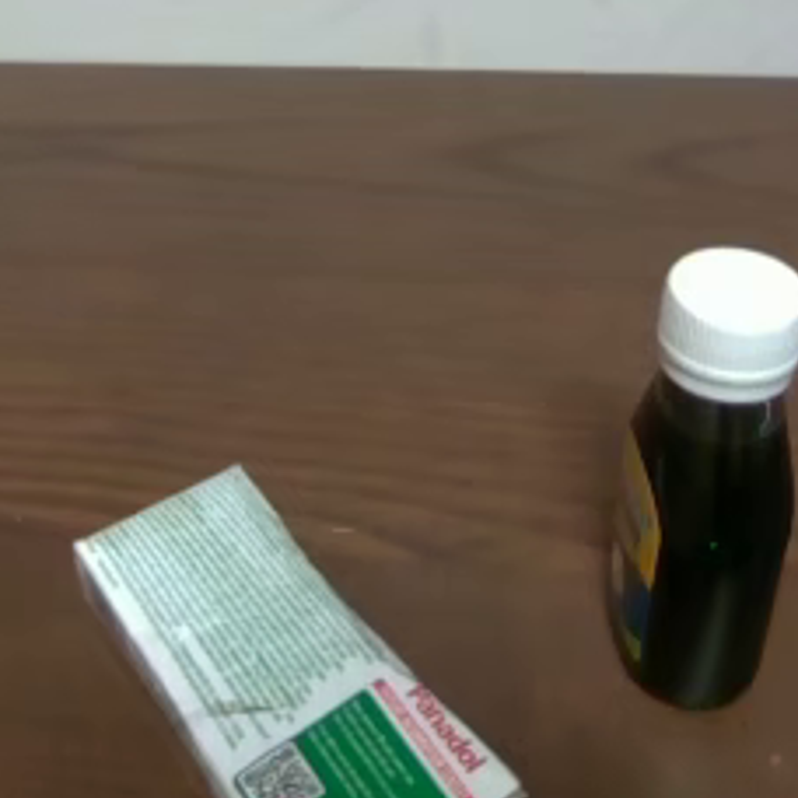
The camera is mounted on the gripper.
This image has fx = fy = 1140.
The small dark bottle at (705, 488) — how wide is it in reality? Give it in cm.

3.6 centimetres

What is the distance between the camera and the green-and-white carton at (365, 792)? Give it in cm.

22.8 centimetres

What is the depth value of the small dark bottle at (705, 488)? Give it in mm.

243 millimetres

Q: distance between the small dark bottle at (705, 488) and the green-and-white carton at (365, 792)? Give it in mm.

94 millimetres

